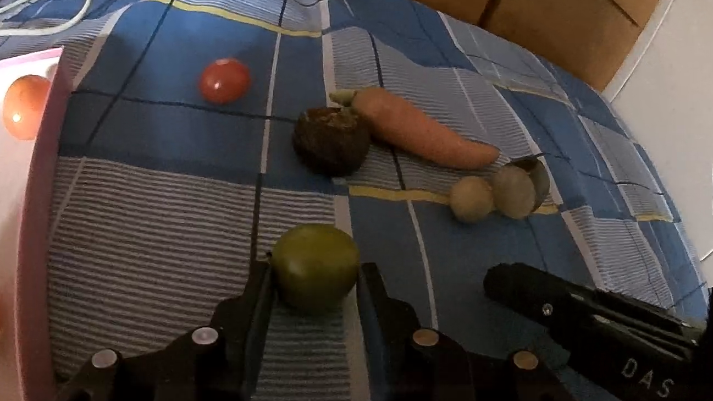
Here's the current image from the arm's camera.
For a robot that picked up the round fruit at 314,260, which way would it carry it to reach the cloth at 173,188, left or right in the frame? Left.
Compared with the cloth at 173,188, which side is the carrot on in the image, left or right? Right.
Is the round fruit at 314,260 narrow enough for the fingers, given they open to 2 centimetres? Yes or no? No.
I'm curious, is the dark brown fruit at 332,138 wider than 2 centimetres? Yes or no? Yes.
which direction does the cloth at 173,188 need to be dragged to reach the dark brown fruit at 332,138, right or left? Right.
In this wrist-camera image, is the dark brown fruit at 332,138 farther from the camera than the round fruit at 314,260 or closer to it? Farther.
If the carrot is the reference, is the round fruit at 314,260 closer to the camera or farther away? Closer.
